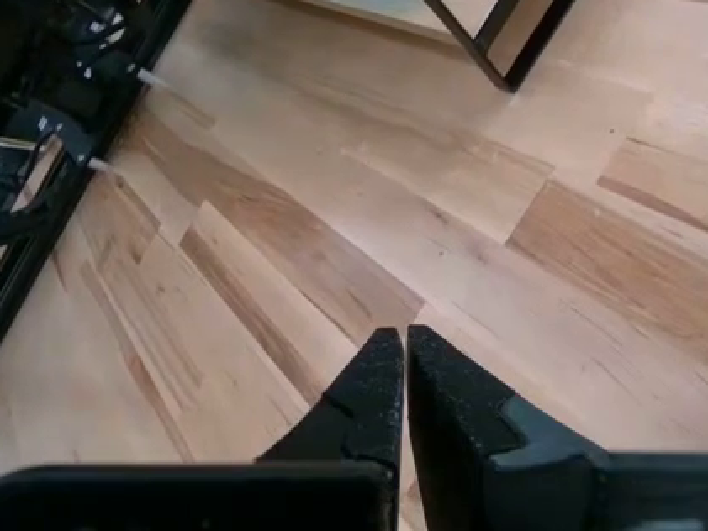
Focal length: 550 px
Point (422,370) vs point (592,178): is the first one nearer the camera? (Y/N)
Y
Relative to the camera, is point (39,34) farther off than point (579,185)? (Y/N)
Y
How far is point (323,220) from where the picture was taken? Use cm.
34.8
